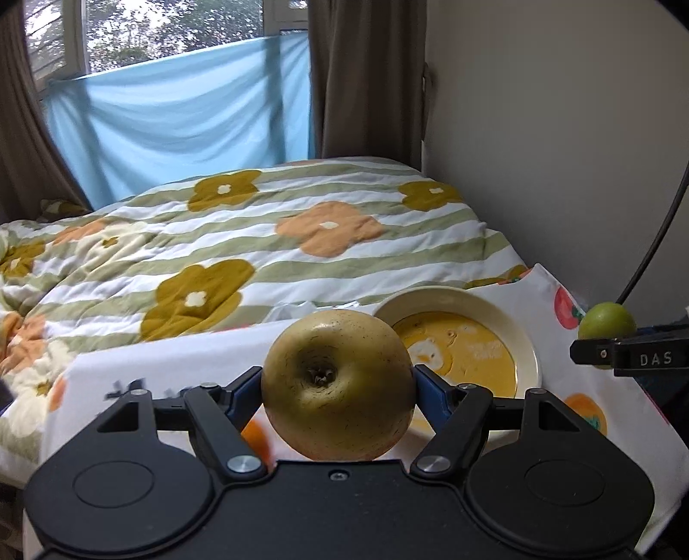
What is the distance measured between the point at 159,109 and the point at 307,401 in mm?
1570

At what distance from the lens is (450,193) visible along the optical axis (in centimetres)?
102.3

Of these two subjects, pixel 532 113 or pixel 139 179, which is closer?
pixel 532 113

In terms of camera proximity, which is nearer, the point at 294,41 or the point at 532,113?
the point at 532,113

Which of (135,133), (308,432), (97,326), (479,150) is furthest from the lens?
(135,133)

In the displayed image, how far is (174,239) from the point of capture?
88.0cm

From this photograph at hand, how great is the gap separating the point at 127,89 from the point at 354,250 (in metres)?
1.307

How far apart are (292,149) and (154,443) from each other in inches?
64.34

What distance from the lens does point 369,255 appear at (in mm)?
801

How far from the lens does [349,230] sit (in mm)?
877

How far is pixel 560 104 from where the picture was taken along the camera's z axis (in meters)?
0.624

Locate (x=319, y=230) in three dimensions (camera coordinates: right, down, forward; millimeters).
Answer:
(-56, -187, 871)

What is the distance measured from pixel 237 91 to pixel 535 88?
1220mm

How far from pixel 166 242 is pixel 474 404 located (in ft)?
3.249

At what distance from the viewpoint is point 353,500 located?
5.2 cm

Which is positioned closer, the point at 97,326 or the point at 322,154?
the point at 97,326

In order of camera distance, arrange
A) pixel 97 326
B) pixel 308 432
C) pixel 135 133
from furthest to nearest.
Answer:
1. pixel 135 133
2. pixel 97 326
3. pixel 308 432

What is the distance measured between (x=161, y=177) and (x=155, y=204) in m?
0.424

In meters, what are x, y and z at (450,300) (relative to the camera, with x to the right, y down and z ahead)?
(0.137, 0.002, 0.383)

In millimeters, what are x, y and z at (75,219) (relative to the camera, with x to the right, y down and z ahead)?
(-1102, -331, 970)

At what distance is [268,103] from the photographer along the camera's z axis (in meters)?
1.285

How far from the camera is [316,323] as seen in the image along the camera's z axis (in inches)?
5.13

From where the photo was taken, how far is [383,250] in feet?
2.682
